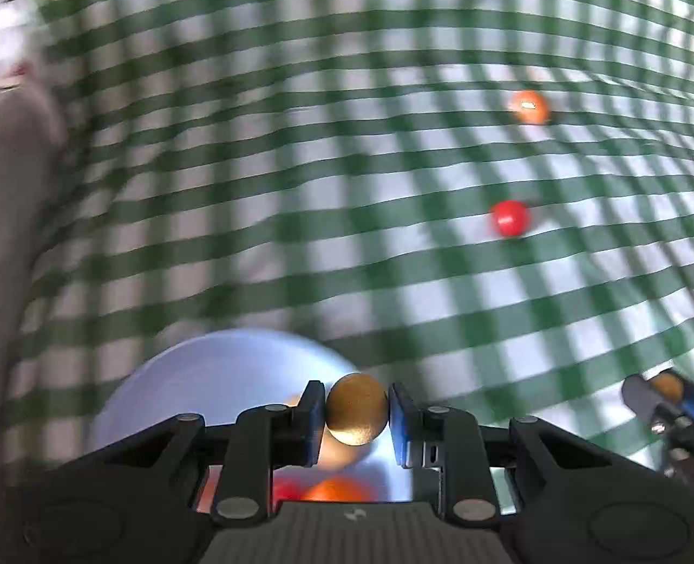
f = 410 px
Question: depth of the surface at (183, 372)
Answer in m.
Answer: Estimated at 0.245m.

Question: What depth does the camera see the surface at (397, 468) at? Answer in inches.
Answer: 8.2in from the camera.

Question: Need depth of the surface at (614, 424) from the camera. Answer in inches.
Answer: Estimated at 9.1in.

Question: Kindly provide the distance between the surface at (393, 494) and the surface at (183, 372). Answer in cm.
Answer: Around 15.3cm, point to point.

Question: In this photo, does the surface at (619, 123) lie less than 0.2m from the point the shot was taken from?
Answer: Nope.

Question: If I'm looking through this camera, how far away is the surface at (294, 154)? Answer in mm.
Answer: Looks like 366mm.

